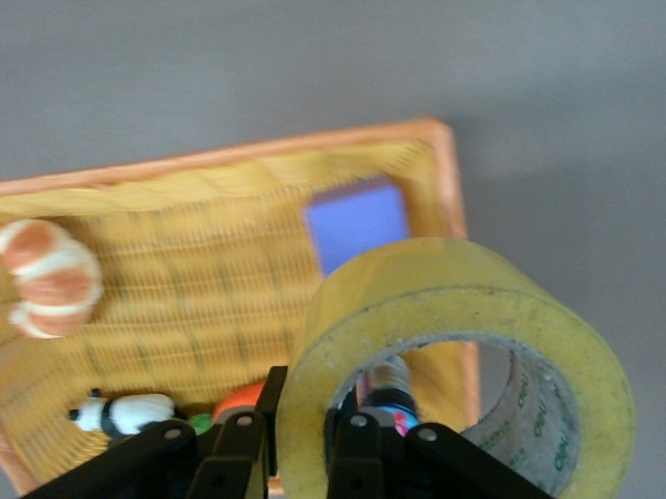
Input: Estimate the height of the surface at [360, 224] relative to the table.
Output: 71 mm
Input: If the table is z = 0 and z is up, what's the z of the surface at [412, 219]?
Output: 44 mm
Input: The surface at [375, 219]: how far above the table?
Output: 71 mm
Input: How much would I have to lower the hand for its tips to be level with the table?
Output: 187 mm
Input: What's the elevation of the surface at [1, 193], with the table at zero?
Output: 63 mm
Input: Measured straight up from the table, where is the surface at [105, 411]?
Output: 34 mm
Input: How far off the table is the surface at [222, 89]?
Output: 0 mm
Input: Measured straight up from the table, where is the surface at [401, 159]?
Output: 43 mm
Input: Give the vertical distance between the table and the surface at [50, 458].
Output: 41 mm
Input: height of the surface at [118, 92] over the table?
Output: 0 mm
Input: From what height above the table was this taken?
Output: 325 mm
